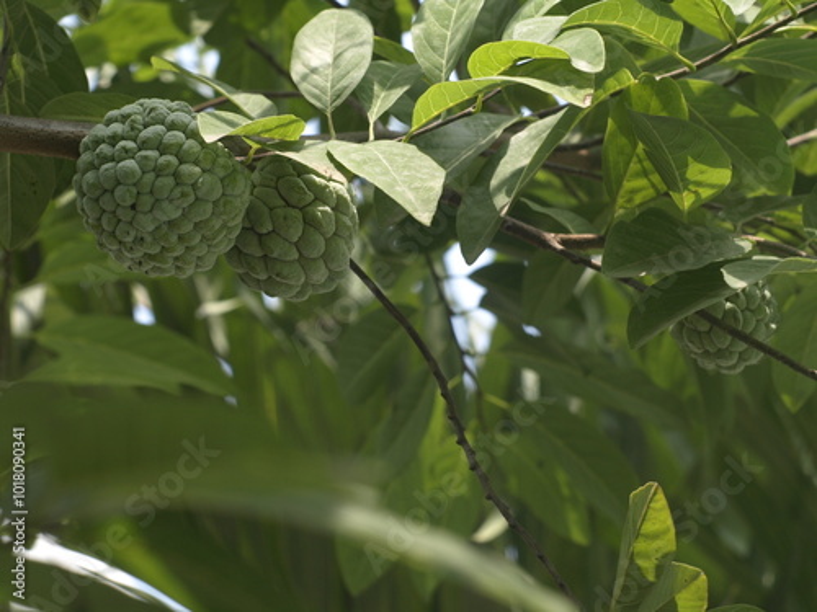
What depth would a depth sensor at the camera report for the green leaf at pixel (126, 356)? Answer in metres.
0.919 meters
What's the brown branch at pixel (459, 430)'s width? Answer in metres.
0.004 meters
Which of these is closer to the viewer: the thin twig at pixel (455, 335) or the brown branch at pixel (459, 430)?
The brown branch
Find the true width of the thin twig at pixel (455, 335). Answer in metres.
0.003 meters
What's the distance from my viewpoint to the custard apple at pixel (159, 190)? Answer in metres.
0.631 meters
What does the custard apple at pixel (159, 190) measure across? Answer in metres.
0.073 meters
